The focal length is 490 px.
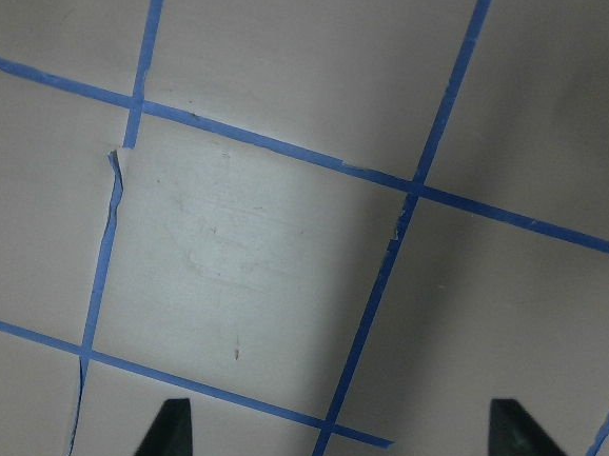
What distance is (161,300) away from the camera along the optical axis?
17.34 inches

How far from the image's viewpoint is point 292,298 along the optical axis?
1.420ft

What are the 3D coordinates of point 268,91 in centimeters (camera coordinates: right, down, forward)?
(-2.9, -11.0, 39.4)

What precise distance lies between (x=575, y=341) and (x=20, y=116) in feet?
1.687

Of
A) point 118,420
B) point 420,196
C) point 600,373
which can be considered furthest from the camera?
point 118,420

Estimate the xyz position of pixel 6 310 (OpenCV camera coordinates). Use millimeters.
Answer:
(-278, 77, 452)

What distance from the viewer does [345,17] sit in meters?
0.378

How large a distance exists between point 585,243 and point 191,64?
1.162ft

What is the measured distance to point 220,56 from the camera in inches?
15.34

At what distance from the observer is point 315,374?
44.9 centimetres

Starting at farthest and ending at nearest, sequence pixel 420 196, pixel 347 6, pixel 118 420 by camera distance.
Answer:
pixel 118 420
pixel 420 196
pixel 347 6

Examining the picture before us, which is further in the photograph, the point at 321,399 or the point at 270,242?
the point at 321,399

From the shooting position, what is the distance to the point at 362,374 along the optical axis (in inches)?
17.56

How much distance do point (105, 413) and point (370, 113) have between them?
1.230 feet

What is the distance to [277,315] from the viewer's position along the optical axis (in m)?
0.437

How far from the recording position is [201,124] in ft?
1.321

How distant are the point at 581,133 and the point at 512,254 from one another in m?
0.109

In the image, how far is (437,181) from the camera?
1.320ft

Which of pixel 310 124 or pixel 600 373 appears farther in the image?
pixel 600 373

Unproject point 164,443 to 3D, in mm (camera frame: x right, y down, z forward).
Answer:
(-34, 53, 118)

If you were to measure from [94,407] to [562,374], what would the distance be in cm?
43.7

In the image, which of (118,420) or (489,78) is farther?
(118,420)

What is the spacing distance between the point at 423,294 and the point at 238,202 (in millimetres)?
178
